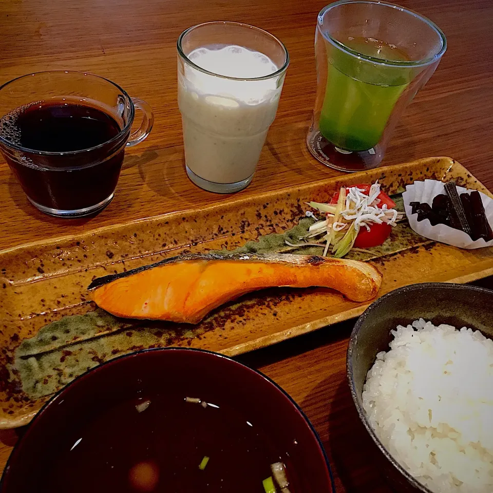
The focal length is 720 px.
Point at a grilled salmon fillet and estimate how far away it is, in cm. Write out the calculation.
Position in the image: (224, 282)
Endpoints: (92, 295), (376, 270)
Apparent size = sqrt((376 - 92)**2 + (295 - 270)**2) = 285 px
Physical size ~ 16.1 cm
Distance from the camera = focal length * physical size / apparent size = 720 * 16.1 / 285 = 40.7 cm
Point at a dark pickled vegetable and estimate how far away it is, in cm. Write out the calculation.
Position in the image: (457, 206)
Endpoints: (448, 182), (469, 235)
Apparent size = sqrt((469 - 448)**2 + (235 - 182)**2) = 57 px
Physical size ~ 3.8 cm
Distance from the camera = focal length * physical size / apparent size = 720 * 3.8 / 57 = 48.0 cm
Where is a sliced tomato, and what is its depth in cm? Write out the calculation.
Position in the image: (373, 235)
Endpoints: (354, 244), (391, 227)
Apparent size = sqrt((391 - 354)**2 + (244 - 227)**2) = 41 px
Physical size ~ 2.6 cm
Distance from the camera = focal length * physical size / apparent size = 720 * 2.6 / 41 = 45.7 cm
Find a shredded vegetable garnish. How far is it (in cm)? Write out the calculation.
Position in the image: (346, 220)
Endpoints: (289, 245), (384, 203)
Apparent size = sqrt((384 - 289)**2 + (245 - 203)**2) = 104 px
Physical size ~ 6.8 cm
Distance from the camera = focal length * physical size / apparent size = 720 * 6.8 / 104 = 47.1 cm
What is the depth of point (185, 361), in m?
0.334
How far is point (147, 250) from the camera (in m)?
0.437
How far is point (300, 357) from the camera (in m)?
0.402
